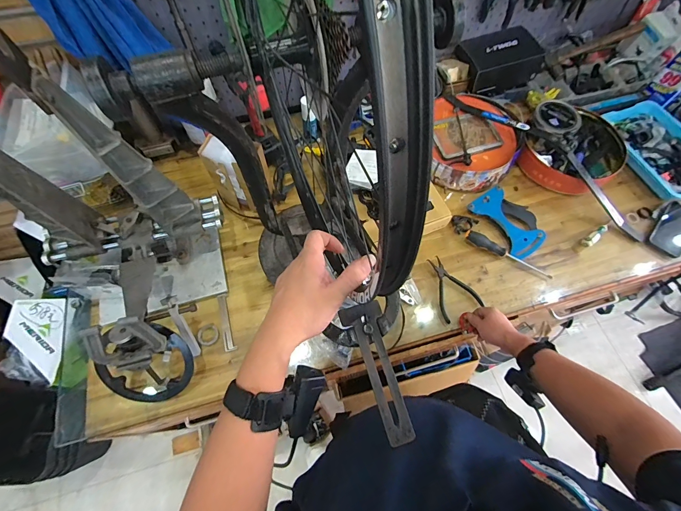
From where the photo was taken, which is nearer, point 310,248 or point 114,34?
point 310,248

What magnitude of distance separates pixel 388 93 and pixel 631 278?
39.89 inches

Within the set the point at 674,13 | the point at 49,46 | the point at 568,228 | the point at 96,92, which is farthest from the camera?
the point at 674,13

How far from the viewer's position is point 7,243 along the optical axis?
1.274 metres

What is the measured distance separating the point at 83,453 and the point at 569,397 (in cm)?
146.9

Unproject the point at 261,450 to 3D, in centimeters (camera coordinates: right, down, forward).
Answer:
(-7.6, 18.9, 31.5)

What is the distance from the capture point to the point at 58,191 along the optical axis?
594 millimetres

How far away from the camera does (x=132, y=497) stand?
1288 mm

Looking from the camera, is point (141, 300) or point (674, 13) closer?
point (141, 300)

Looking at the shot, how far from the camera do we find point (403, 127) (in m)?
0.152

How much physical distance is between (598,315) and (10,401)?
8.222ft

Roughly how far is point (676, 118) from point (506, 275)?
0.812 meters

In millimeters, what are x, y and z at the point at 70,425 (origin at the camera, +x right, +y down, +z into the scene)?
(-561, 352, 673)

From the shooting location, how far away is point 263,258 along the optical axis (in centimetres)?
77.8

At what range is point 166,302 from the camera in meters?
0.629

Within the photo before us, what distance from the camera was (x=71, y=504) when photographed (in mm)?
1251

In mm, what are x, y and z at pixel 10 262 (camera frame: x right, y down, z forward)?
(-1376, 30, 1350)

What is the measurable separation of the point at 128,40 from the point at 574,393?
1018mm

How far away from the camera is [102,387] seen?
0.647m

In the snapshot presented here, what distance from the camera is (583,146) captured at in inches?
38.25

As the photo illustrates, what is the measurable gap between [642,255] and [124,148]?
1.187m

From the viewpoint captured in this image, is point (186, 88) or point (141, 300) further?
point (141, 300)

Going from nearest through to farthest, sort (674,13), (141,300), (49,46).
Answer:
(141,300) < (49,46) < (674,13)
